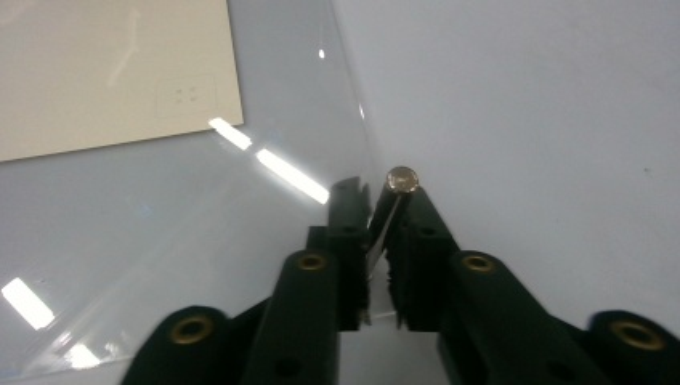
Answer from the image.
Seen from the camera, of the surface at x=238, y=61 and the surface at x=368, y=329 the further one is the surface at x=238, y=61.
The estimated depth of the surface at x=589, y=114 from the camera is 17.2cm.
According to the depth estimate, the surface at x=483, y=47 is 19.3cm from the camera.
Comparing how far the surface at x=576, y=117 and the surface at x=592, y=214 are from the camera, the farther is the surface at x=576, y=117.
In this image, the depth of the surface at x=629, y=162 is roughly 16.0cm.
